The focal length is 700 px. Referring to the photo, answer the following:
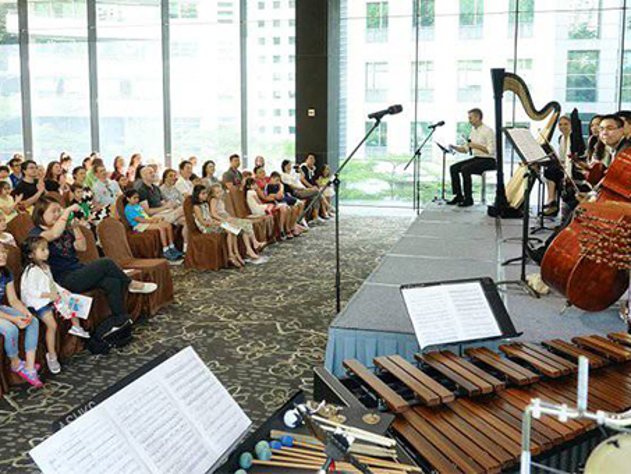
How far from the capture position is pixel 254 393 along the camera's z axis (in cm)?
447

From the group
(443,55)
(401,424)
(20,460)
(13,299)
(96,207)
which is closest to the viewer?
(401,424)

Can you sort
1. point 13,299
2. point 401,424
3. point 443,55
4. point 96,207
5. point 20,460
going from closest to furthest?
point 401,424, point 20,460, point 13,299, point 96,207, point 443,55

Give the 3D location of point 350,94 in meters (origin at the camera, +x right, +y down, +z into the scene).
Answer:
(0.71, -2.92, 14.20)

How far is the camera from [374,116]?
18.5 feet

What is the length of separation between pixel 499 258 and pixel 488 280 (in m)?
2.90

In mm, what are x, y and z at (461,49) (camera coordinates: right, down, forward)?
(2797, -3582, 13193)

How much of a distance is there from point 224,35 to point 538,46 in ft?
20.1

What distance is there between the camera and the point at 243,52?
46.2 ft

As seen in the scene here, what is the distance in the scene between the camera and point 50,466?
164 cm

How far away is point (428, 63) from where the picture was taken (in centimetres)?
1342

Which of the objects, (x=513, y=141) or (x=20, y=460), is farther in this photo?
(x=513, y=141)

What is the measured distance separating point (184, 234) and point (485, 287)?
20.1ft

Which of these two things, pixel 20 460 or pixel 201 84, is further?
pixel 201 84

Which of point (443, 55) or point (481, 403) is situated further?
point (443, 55)

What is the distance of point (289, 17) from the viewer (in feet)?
45.5

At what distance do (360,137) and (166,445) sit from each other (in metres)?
12.8

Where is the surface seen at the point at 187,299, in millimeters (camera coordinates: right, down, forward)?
(-1276, 618, 6996)

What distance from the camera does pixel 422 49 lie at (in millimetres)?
13426

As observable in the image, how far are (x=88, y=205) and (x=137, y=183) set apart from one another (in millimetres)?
941

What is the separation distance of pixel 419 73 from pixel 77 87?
22.9 ft

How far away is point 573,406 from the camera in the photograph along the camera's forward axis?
8.31ft

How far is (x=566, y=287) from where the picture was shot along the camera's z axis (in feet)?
13.2
